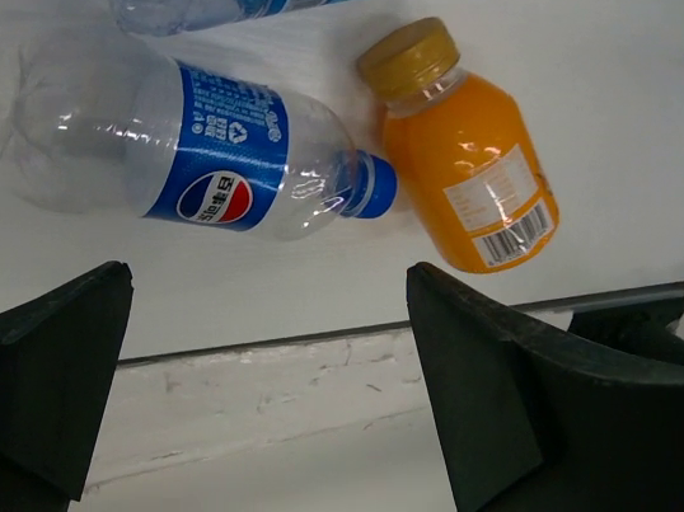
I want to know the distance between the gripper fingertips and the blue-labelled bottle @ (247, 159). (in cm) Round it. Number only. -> 4
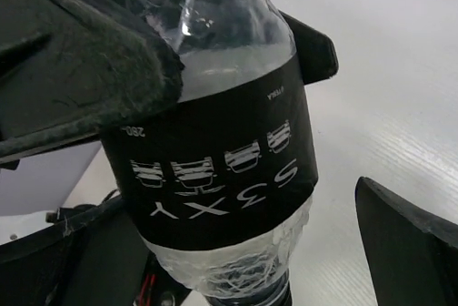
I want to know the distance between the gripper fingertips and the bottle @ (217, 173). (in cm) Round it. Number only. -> 6
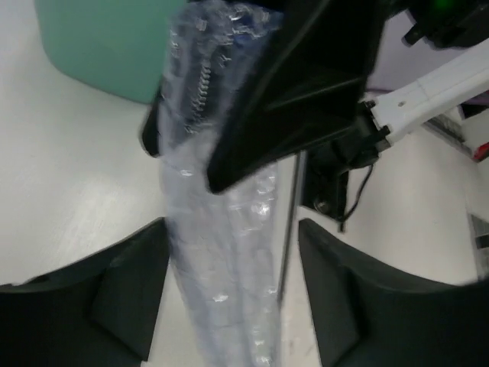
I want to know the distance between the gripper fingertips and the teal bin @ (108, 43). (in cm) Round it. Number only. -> 32
